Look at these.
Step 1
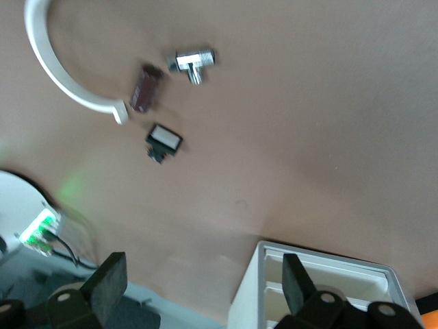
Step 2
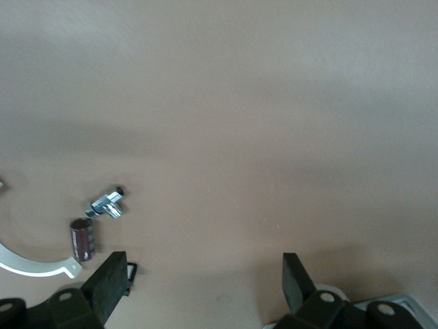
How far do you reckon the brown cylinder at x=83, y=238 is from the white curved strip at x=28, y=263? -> 13cm
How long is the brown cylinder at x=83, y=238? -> 7cm
